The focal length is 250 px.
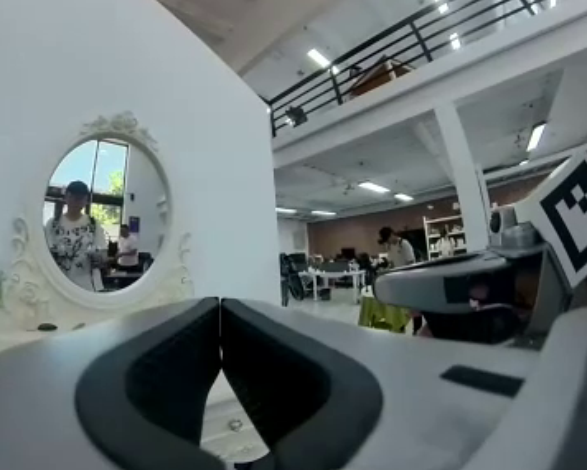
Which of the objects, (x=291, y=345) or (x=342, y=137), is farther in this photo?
(x=342, y=137)

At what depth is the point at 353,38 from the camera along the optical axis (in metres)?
4.226

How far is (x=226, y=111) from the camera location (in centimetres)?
116.3

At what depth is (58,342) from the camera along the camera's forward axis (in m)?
0.057

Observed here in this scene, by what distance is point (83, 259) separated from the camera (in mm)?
619

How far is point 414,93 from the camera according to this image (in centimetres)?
251.4

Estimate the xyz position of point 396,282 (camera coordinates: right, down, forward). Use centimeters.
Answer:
(7.6, 3.6, 19.0)

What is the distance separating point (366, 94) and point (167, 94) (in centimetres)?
264.4

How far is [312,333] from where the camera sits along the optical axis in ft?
0.291

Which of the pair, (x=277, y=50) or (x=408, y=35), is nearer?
(x=408, y=35)

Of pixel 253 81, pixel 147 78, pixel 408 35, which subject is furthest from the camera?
pixel 253 81

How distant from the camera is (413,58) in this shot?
101.95 inches

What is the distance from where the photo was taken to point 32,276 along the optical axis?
47.9 cm

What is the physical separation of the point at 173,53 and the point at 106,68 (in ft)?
1.304

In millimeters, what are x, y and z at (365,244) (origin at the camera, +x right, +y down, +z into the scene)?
(1890, 284, 6876)

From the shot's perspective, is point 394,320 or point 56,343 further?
point 394,320

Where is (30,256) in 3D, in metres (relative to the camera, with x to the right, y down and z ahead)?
(-0.726, 0.110, 0.475)

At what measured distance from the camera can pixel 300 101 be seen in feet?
12.692

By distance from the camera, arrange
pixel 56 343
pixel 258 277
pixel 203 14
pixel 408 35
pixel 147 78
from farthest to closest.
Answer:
pixel 203 14, pixel 408 35, pixel 258 277, pixel 147 78, pixel 56 343

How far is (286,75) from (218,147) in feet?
16.043

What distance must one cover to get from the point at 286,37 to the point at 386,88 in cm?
239.5

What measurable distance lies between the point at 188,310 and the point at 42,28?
1157 mm

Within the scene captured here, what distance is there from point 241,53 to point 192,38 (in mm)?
3929
